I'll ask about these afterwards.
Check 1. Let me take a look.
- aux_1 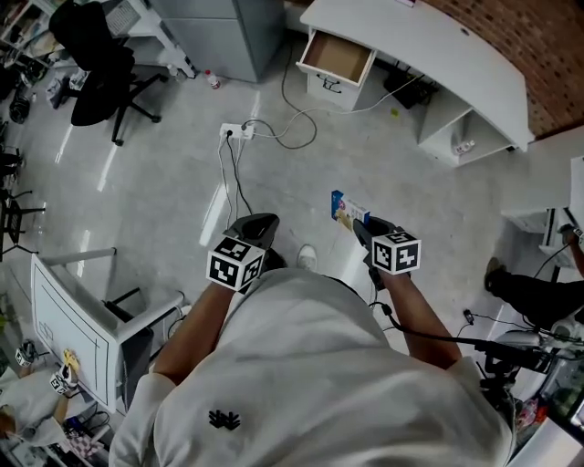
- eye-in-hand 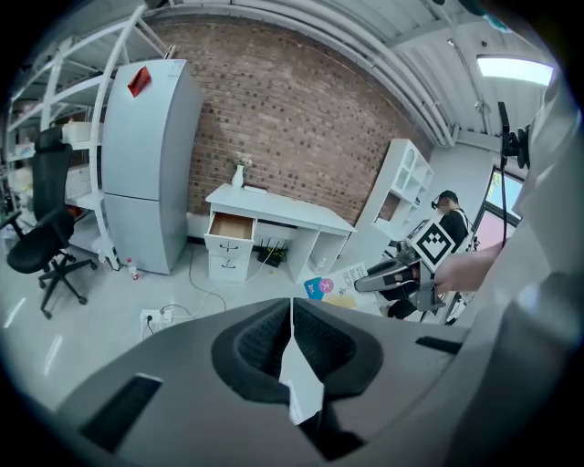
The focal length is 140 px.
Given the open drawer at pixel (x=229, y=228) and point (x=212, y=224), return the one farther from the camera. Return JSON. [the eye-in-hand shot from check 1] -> {"answer": "open drawer at pixel (x=229, y=228)"}
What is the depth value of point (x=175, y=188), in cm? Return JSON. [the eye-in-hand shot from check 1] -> {"answer_cm": 93.1}
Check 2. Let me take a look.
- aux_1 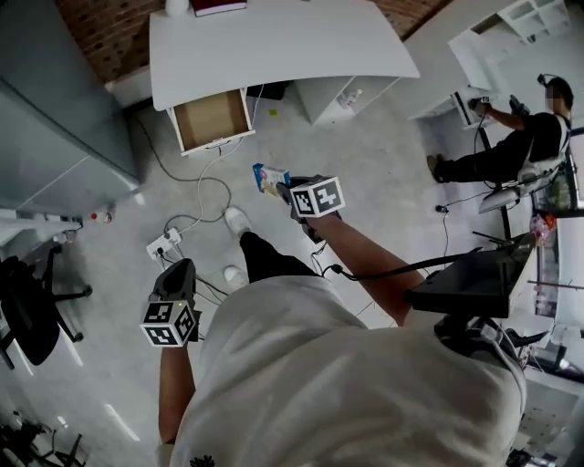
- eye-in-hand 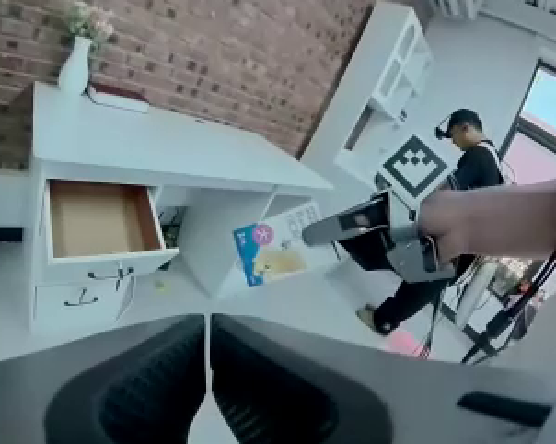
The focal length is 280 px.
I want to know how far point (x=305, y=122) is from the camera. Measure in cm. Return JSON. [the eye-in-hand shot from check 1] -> {"answer_cm": 133.0}
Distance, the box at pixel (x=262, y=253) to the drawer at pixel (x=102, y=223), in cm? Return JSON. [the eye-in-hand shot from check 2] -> {"answer_cm": 58.1}
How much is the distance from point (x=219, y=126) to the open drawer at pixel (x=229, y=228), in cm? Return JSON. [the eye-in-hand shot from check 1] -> {"answer_cm": 106.5}
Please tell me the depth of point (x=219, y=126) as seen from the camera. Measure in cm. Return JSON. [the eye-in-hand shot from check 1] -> {"answer_cm": 109.8}
